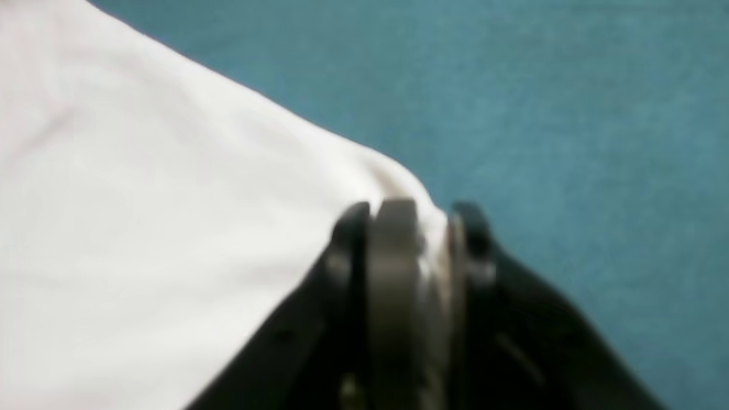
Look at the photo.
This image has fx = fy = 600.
### Is the spot at (608, 77) less than 60 millimetres out from the lens? (yes/no)
no

### Camera-to-spot at (728, 74) range (mm)? Roughly is fine. Leave out the unit.
136

### Depth estimate for the spot at (663, 262), please. Answer in mm. Roughly is fine. Leave out the unit.
119

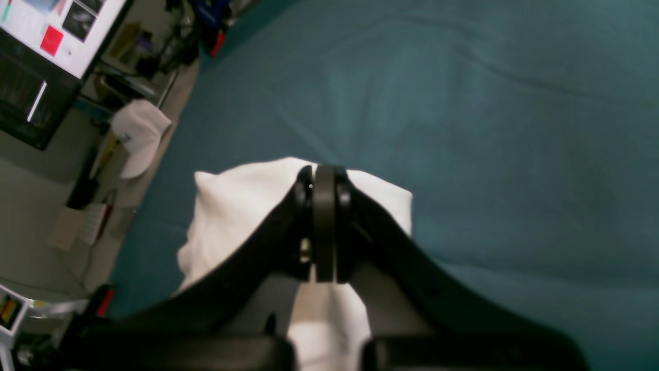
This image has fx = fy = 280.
### Is the spot at (213, 65) less than 1000 millimetres out from the lens? (yes/no)
yes

### Camera-to-spot at (518, 118) range (mm)? Roughly is fine. Leave out the unit.
168

### Depth estimate for the spot at (173, 86), please. Answer in mm. Roughly is fine. Leave out the unit.
705

